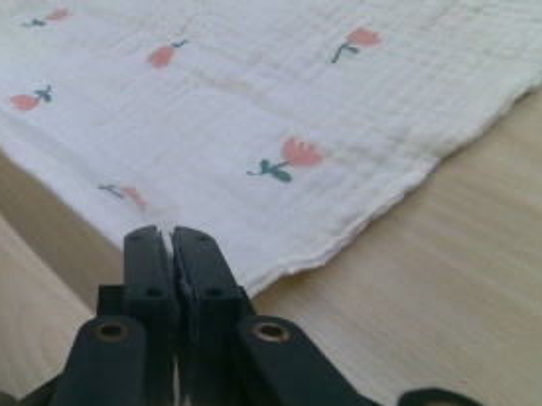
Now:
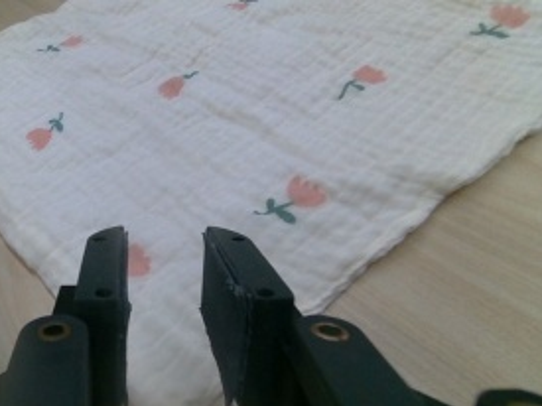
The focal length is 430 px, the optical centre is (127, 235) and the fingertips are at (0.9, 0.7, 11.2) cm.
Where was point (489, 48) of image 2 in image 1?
[485, 7]
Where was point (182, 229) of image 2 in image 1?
[174, 194]
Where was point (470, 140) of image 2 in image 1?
[467, 100]
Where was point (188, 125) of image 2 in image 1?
[179, 94]
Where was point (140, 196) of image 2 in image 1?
[132, 164]
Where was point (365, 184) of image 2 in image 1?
[362, 145]
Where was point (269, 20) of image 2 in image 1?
out of view
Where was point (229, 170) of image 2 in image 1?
[222, 136]
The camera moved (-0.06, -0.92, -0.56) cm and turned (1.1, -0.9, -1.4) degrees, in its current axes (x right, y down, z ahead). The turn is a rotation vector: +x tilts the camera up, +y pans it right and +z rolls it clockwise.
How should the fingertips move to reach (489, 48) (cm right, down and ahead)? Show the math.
Same point in image 1: (485, 7)
Lens distortion: small
With the camera's turn undone = (485, 7) rotated by (-1.1, 0.9, 1.4) degrees = (498, 23)
Parallax in y = 23 - 48 = -25 px
Pixels from centre = 23 - 235 = -212 px
Depth = (focal length × move down - pixels from centre × move ahead) / parallax = (430 × (-0.92) - (-212) × (-0.56)) / (-25) = (-395.6 - 118.72) / (-25) = -514.32 / (-25) = 20.6 cm
Right of the camera ≈ 17.5 cm
Down from the camera ≈ -9.1 cm
Offset = (right, down, depth) - fingertips = (17.5, -9.1, 20.6) - (0.9, 0.7, 11.2) = (16.6, -9.8, 9.4) cm
Between the fingers? no
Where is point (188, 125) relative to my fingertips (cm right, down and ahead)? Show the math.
Same point in image 1: (179, 94)
Lens distortion: small
With the camera's turn undone = (179, 94) rotated by (-1.1, 0.9, 1.4) degrees = (189, 104)
Parallax in y = 104 - 125 = -21 px
Pixels from centre = 104 - 235 = -131 px
Depth = (focal length × move down - pixels from centre × move ahead) / parallax = (430 × (-0.92) - (-131) × (-0.56)) / (-21) = (-395.6 - 73.36) / (-21) = -468.96 / (-21) = 22.3 cm
Right of the camera = (x - centre x) × depth / focal length = (188 - 127) × 22.3 / 430 = 3.2 cm
Down from the camera = (y - centre y) × depth / focal length = (125 - 235) × 22.3 / 430 = -5.7 cm
Offset = (right, down, depth) - fingertips = (3.2, -5.7, 22.3) - (0.9, 0.7, 11.2) = (2.3, -6.4, 11.1) cm
Between the fingers? no
